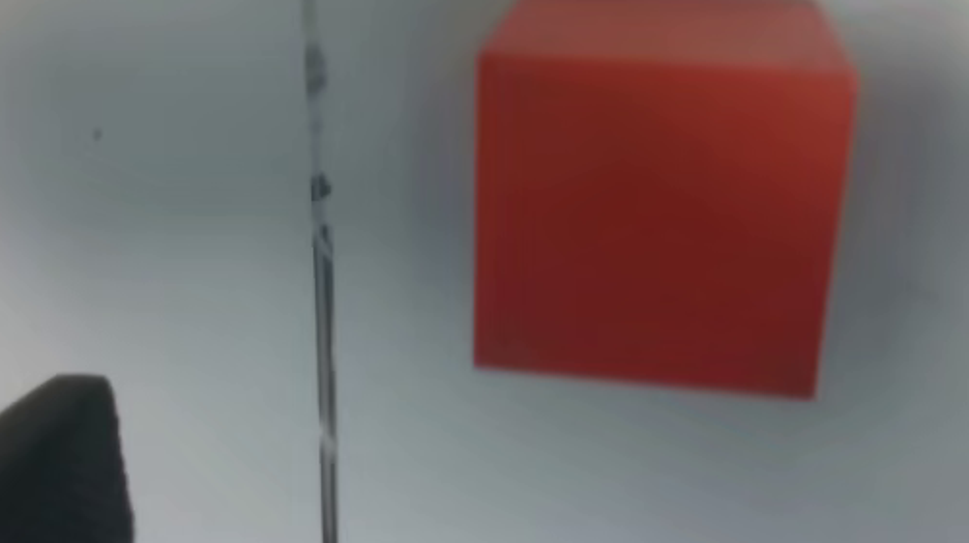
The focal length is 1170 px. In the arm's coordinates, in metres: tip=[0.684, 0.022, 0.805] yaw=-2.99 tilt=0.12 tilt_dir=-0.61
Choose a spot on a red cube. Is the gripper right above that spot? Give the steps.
Red cube: at (662, 192)
Going straight down, the gripper lands at: (583, 366)
Error right in the picture ≈ 0.009 m
Error up in the picture ≈ 0.021 m
Picture right, in the arm's axes = (cos(yaw), sin(yaw)) = (cos(-2.99), sin(-2.99)) = (-0.989, -0.151)
Picture up, in the arm's axes = (-sin(yaw), cos(yaw)) = (0.151, -0.989)
Move = error right * picture right + error up * picture up = 0.009 * (-0.989, -0.151) + 0.021 * (0.151, -0.989) = (-0.006, -0.022) m
Target = tip + move = (0.684, 0.022) + (-0.006, -0.022) = (0.678, 0.000) m
Distance to move = sqrt((-0.006)^2 + (-0.022)^2) = 0.023 m
Lined up (within 0.02 m)? 0.023 >= 0.02, so no
